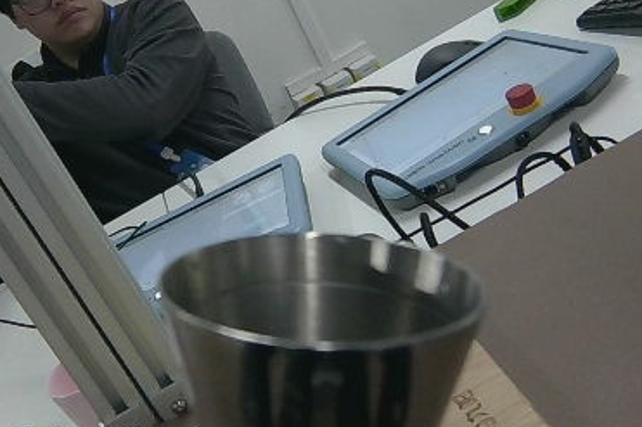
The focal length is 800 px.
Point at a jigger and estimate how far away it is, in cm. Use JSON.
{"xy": [322, 344], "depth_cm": 12.5}
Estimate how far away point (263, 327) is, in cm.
17.9
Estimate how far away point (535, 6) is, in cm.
115.0
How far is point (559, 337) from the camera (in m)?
0.42
